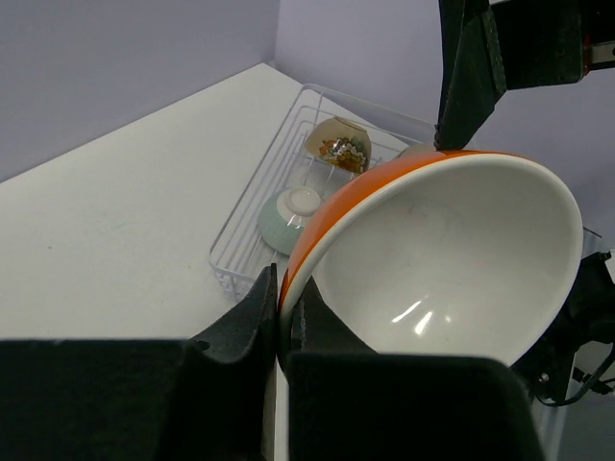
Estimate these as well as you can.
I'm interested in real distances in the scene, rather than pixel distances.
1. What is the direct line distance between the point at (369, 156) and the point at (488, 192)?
Best guess: 47.4 centimetres.
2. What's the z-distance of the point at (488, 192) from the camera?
The depth is 13.6 centimetres.
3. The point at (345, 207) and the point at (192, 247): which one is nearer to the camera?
The closer one is the point at (345, 207).
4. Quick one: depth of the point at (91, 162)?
Estimated at 58.8 centimetres.
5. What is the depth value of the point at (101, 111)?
Close to 60.0 centimetres.
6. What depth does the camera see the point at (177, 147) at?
The camera is 64.5 centimetres from the point at (177, 147).
